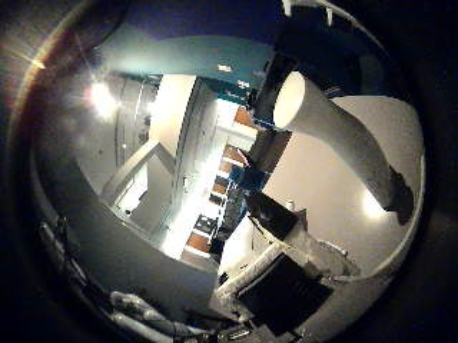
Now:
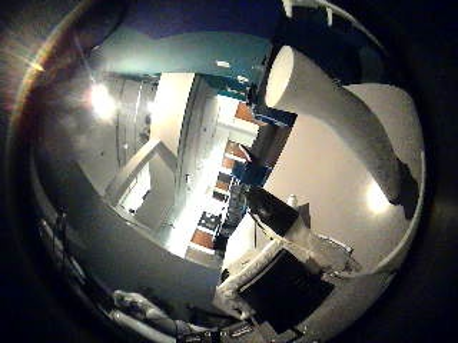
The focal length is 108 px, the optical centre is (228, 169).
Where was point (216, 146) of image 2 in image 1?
[215, 149]
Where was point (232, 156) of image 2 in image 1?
[231, 160]
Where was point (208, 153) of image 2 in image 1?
[206, 156]
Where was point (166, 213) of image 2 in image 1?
[163, 215]
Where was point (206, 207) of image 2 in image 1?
[203, 211]
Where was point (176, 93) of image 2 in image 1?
[177, 95]
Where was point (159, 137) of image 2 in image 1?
[158, 139]
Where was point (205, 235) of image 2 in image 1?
[200, 238]
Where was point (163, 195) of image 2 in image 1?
[160, 196]
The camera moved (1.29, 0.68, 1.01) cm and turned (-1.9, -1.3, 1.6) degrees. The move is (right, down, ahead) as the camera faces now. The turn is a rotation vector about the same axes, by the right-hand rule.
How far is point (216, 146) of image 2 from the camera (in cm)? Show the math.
Same point in image 1: (215, 149)
Lens distortion: small
Without the rotation = (215, 149) rotated by (1.9, 1.3, -1.6) degrees = (217, 146)
Shift in x = 217 - 216 = 1 px, too small to triangulate
Depth ≈ 580.0 cm
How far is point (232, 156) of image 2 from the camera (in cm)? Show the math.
Same point in image 1: (231, 160)
Lens distortion: small
Without the rotation = (231, 160) rotated by (1.9, 1.3, -1.6) degrees = (233, 156)
Shift in x = 233 - 232 = 1 px, too small to triangulate
Depth ≈ 574.8 cm
